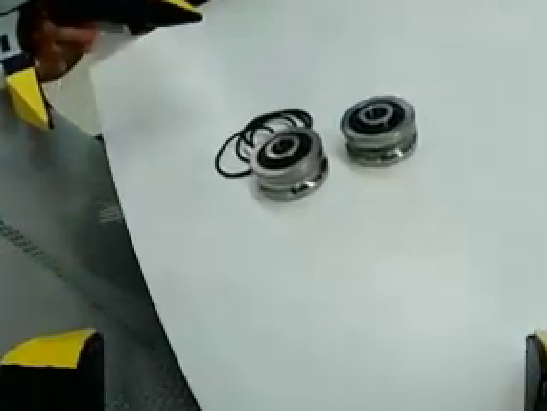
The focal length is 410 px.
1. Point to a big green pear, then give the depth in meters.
I can't answer that: there isn't a big green pear in the photo.
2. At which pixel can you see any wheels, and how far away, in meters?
<379, 129>, 0.205 meters
